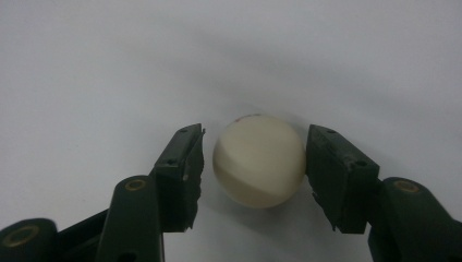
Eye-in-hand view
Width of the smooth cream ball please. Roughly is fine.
0.04 meters
